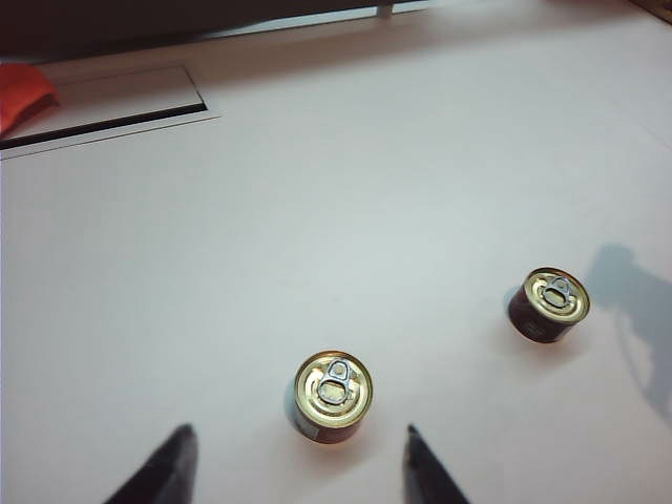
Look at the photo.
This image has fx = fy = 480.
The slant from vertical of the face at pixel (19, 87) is 85 deg.
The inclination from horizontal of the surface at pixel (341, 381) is 6 deg.
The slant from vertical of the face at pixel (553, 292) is 87 deg.
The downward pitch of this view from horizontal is 52 deg.
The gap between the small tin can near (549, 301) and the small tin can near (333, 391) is 157 mm.
